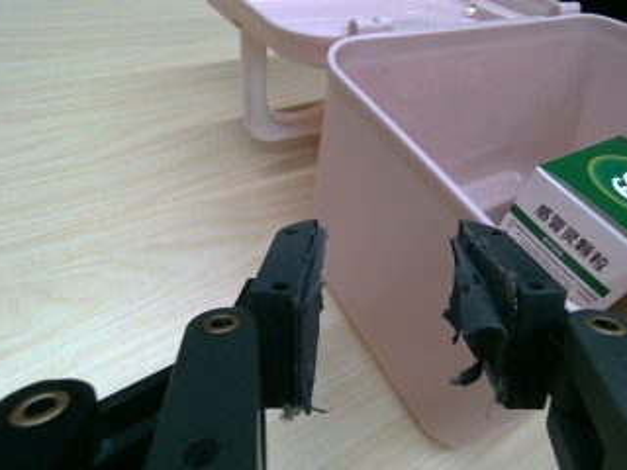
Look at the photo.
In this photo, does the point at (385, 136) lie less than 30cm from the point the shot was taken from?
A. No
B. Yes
B
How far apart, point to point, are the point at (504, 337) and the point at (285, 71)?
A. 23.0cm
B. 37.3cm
B
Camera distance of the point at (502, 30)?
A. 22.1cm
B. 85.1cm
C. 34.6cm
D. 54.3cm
A
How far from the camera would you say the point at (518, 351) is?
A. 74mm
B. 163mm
A
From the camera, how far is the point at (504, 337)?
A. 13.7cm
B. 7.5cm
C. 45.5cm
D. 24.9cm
B
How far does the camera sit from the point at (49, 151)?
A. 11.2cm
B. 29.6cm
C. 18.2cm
B
